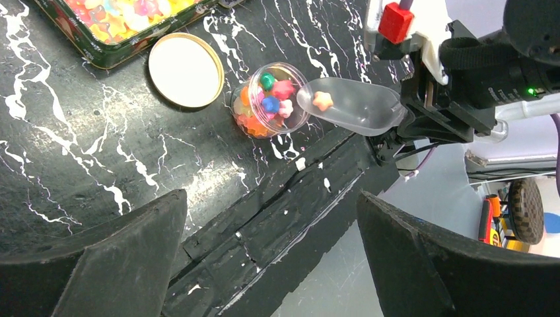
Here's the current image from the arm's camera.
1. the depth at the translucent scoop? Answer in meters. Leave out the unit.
0.325
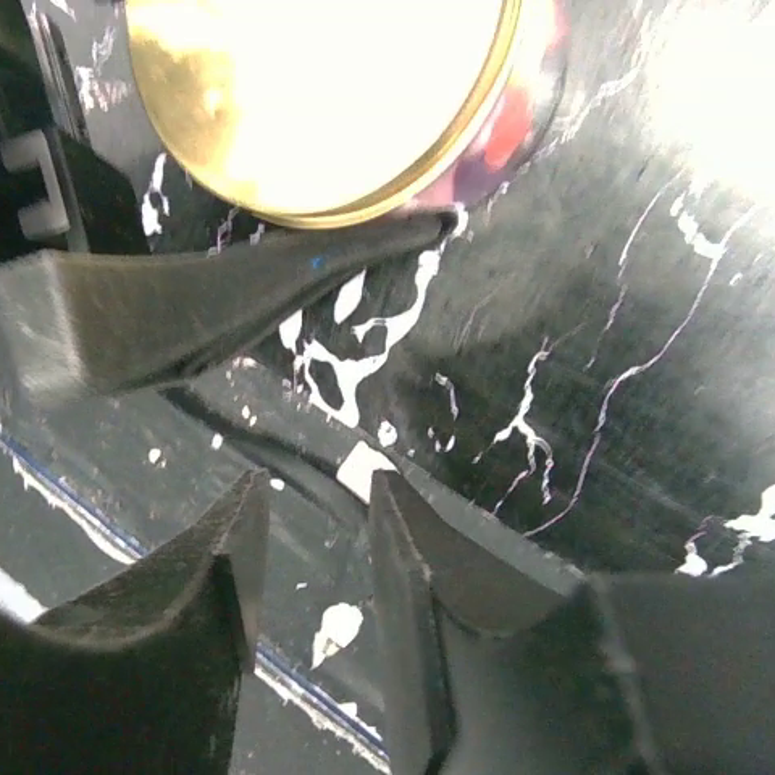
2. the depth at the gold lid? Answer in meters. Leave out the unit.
0.131
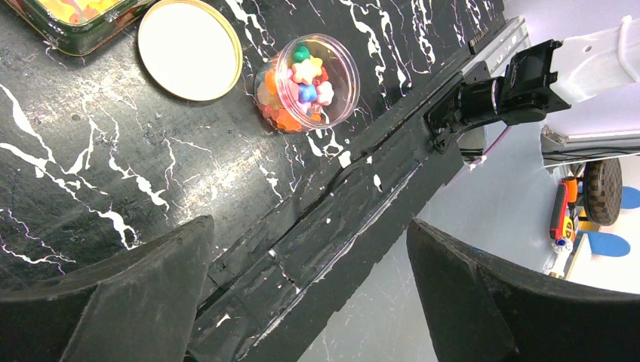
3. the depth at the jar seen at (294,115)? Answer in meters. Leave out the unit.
0.279
